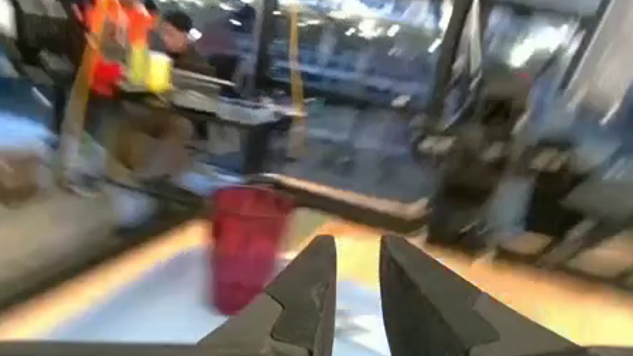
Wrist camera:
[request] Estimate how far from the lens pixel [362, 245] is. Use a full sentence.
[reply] In camera coordinates, pixel [362, 245] has a depth of 70.0 cm.
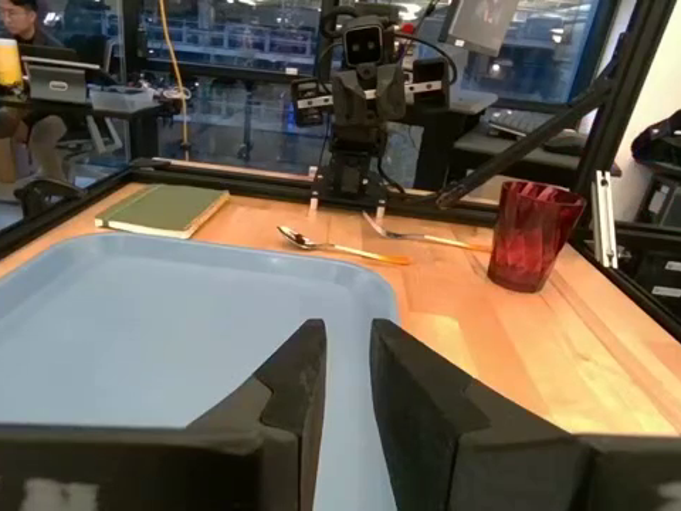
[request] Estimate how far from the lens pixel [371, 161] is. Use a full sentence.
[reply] In camera coordinates, pixel [371, 161] has a depth of 74.5 cm.
